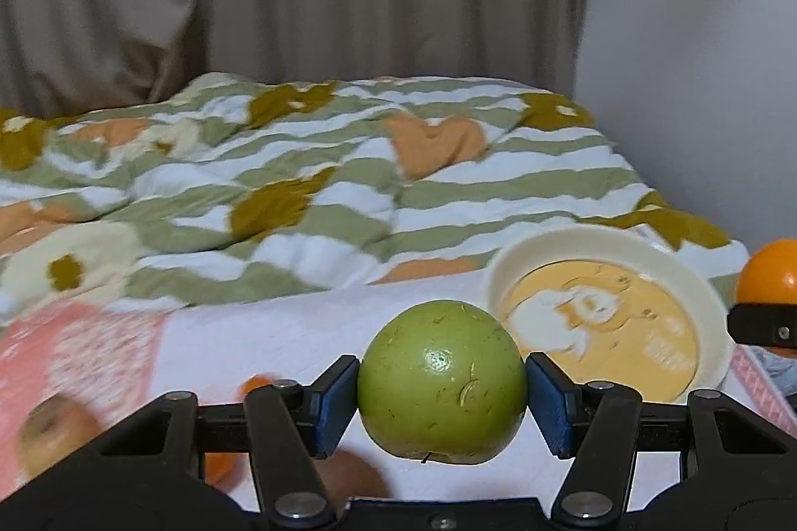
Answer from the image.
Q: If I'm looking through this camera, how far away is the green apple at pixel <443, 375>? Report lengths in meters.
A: 0.129 m
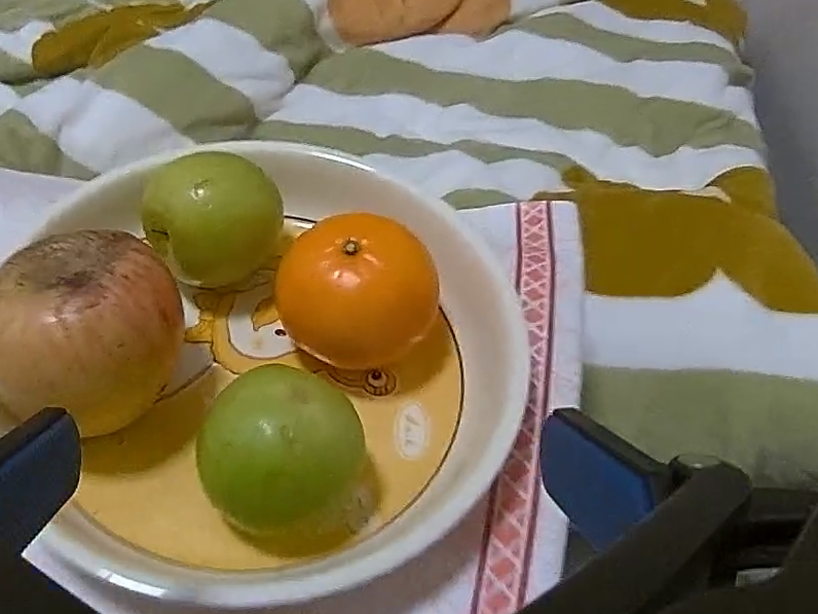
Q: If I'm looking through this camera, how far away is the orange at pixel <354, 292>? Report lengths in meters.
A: 0.258 m
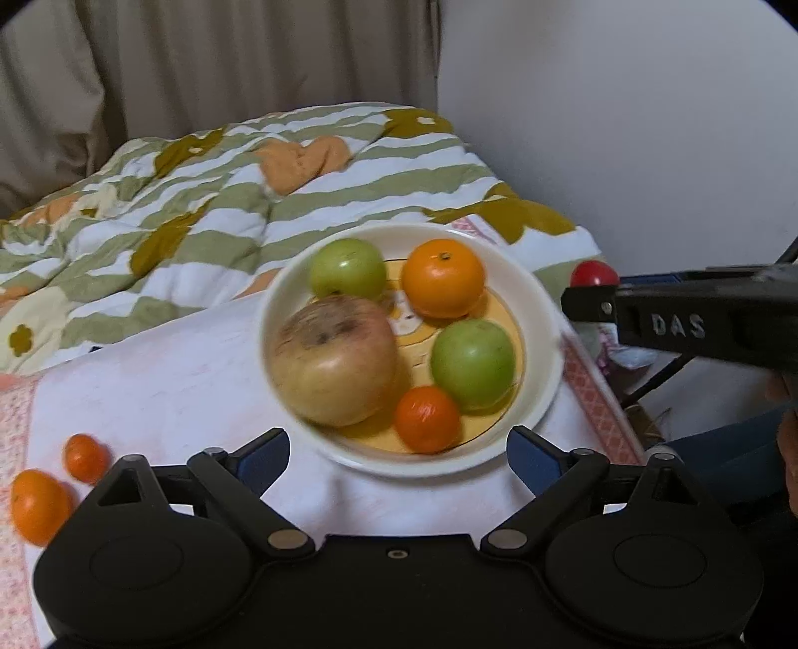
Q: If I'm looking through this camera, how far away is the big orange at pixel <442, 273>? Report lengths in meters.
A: 0.238 m
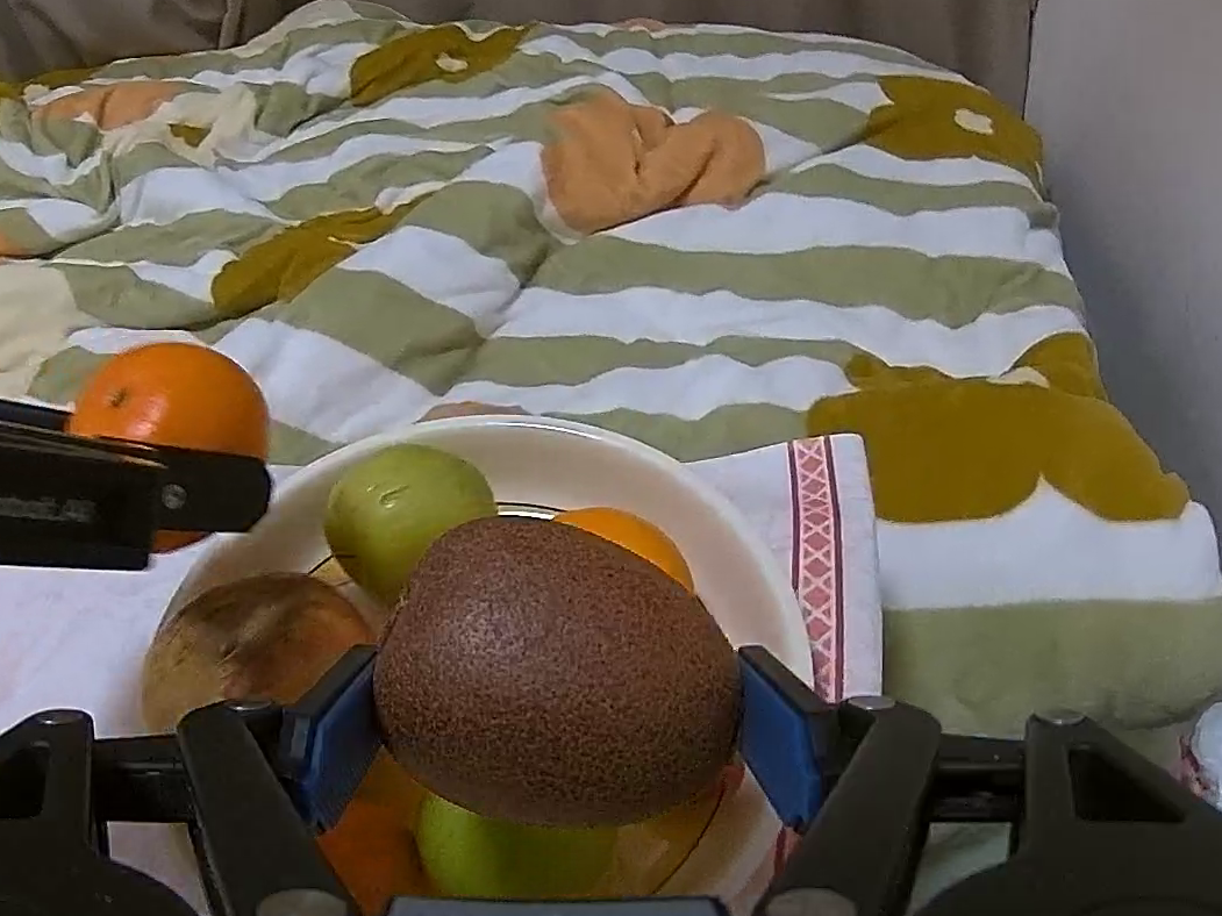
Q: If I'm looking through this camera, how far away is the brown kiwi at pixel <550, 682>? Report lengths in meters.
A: 0.116 m
